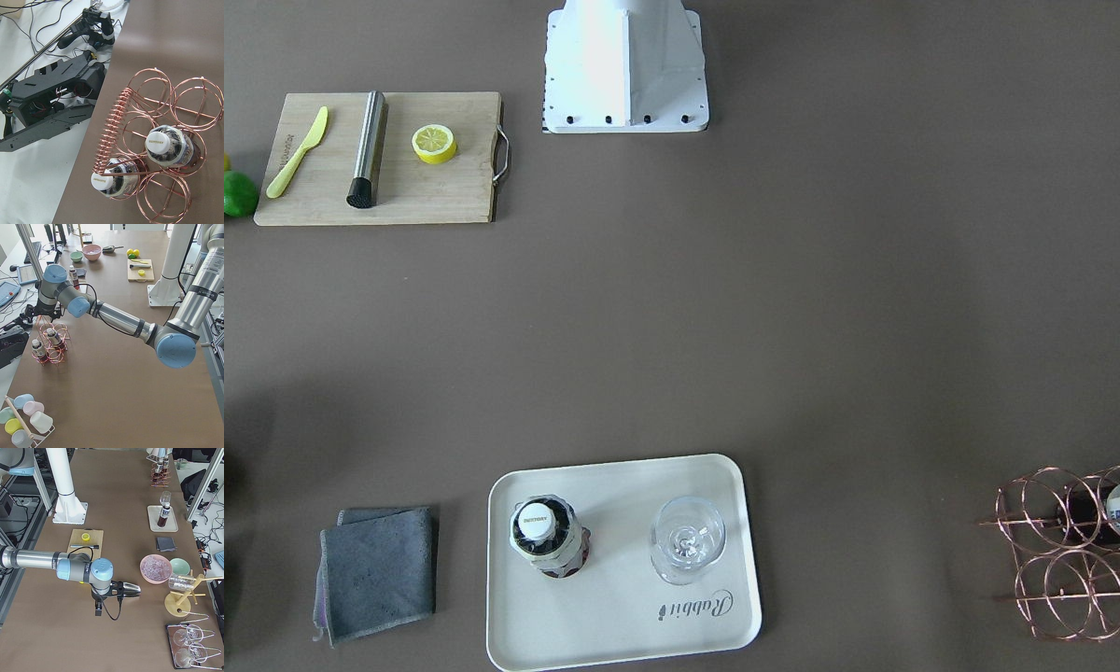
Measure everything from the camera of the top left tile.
1. How do the spot at pixel (79, 133) and the basket at (112, 127) compare, which is closer to the camera?
The basket at (112, 127)
2. How do the spot at pixel (88, 156) and the spot at pixel (195, 206) compare, which is closer to the camera?
The spot at pixel (195, 206)
3. How do the spot at pixel (218, 24) and the spot at pixel (183, 142) compare, which is closer to the camera?
The spot at pixel (183, 142)
4. How do the spot at pixel (106, 203) and the spot at pixel (7, 109) compare, which is closer to the camera?
The spot at pixel (106, 203)
